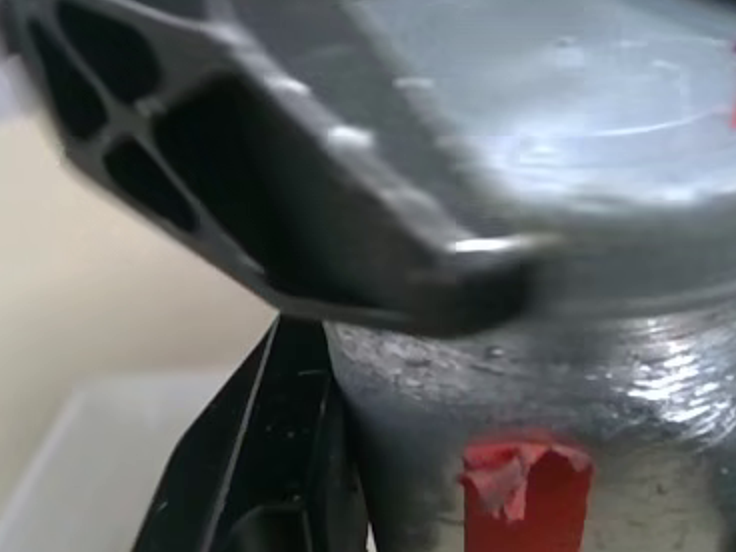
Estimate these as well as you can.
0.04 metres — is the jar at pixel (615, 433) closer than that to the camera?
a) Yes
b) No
b)
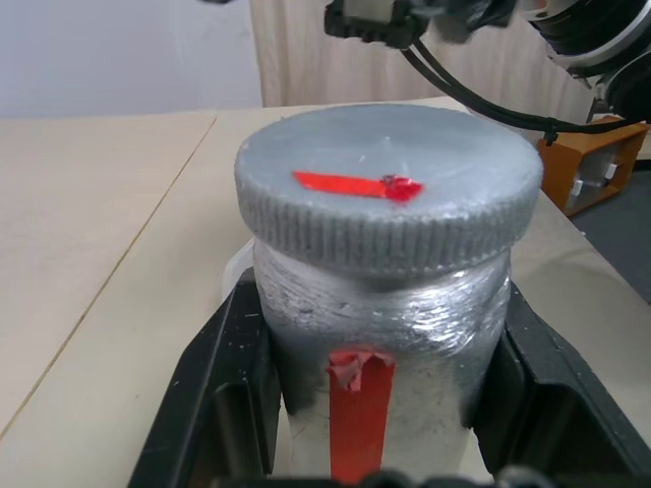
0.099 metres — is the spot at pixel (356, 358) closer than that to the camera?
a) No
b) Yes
b)
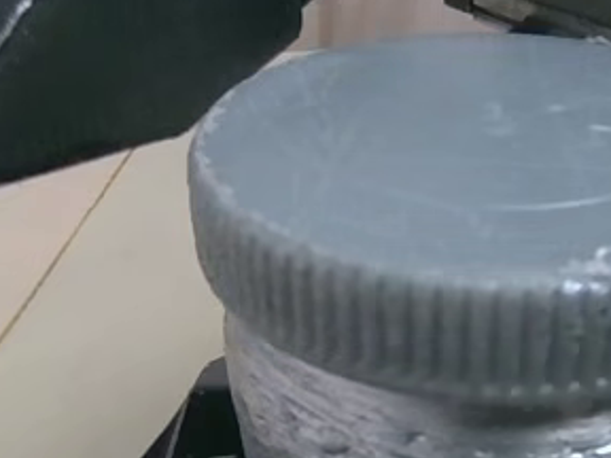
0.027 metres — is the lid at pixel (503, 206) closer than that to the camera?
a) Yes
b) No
b)
